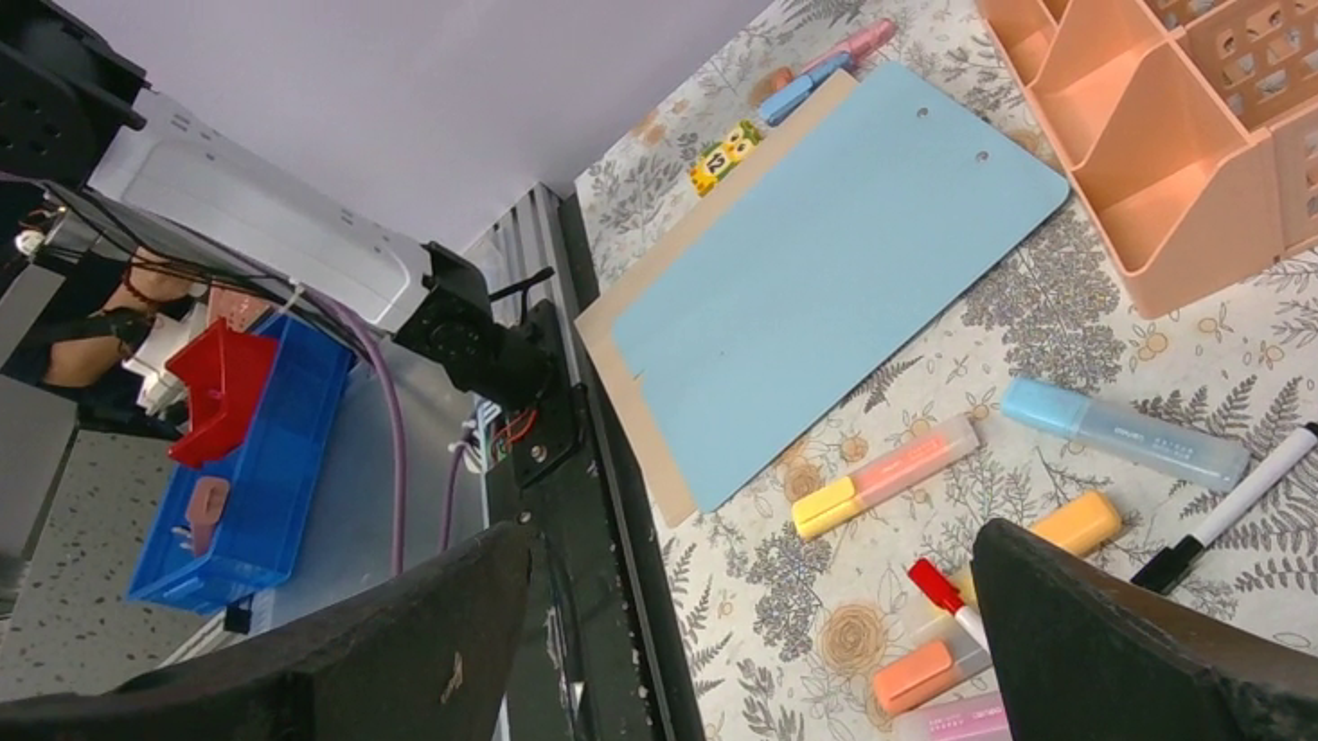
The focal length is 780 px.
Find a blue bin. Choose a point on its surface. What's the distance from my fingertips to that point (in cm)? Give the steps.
Where the fingertips would meet: pixel (751, 536), depth: about 14.9 cm
Blue bin: pixel (268, 468), depth: about 84.4 cm
Forward = object depth - fingertip depth = 84.4 - 14.9 = 69.5 cm
Right of the fingertips: about -53.2 cm
Down from the fingertips: about 1.2 cm
Straight-line distance = sqrt(forward^2 + right^2 + down^2) = sqrt(69.5^2 + (-53.2)^2 + 1.2^2) = 87.5 cm
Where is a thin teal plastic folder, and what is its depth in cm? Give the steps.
Position in the image: (889, 211)
Opposite edges: (657, 421), (983, 122)
Size in pixels = sqrt((983 - 657)^2 + (421 - 122)^2) = 442 px
Actual size: about 30.8 cm
Depth = focal length * actual size / size in pixels = 780 * 30.8 / 442 = 54.4 cm
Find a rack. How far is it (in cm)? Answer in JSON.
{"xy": [1248, 151], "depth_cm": 32.0}
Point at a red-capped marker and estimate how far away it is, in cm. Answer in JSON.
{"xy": [941, 592], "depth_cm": 38.2}
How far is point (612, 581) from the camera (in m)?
0.551
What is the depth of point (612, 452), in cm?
61.8
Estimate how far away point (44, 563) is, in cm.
191.9
